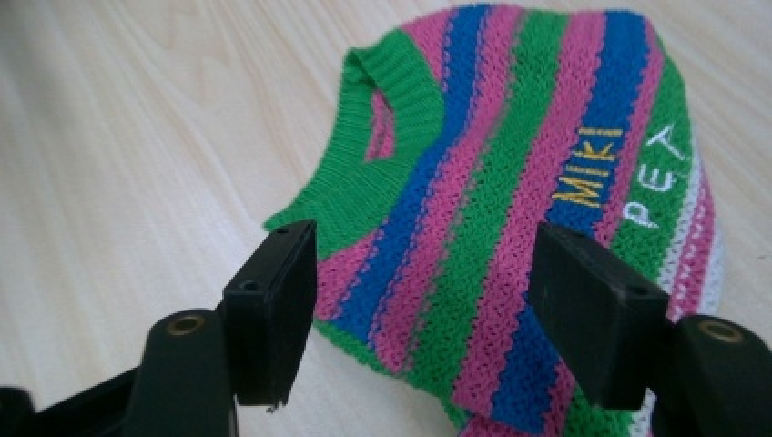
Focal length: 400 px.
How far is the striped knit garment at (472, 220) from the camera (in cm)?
14.9
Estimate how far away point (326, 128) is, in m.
0.188
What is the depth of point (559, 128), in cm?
14.6
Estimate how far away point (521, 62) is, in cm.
15.7
